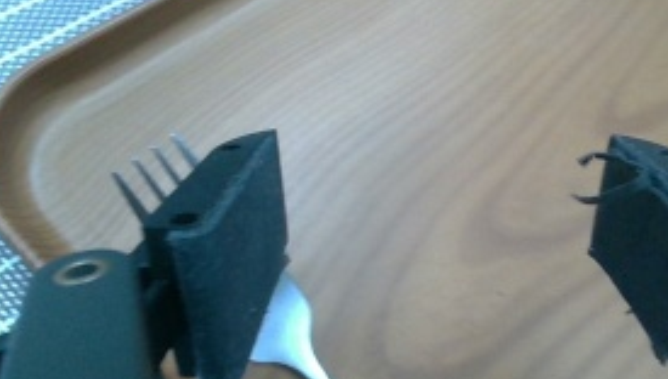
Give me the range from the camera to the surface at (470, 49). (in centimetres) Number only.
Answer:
19
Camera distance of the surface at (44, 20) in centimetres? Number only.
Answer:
17
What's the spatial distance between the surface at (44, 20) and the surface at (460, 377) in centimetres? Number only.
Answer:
16
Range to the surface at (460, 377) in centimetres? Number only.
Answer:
15
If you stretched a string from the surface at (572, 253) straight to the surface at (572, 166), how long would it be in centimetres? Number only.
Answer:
3
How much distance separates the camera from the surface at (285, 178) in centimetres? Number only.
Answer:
16
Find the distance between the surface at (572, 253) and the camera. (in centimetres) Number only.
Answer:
17
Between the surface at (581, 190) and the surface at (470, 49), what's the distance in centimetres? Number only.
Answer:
6
